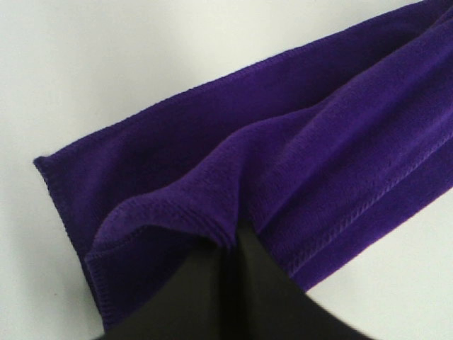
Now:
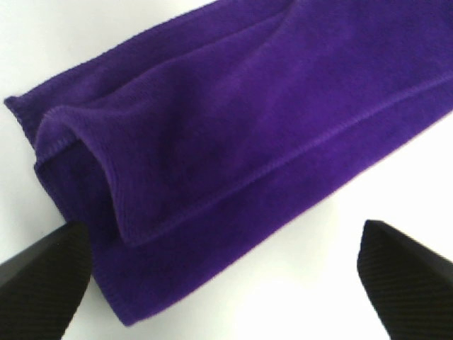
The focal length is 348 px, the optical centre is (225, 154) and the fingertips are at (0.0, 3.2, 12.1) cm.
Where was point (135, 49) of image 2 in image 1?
[157, 115]
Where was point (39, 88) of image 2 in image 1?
[67, 149]
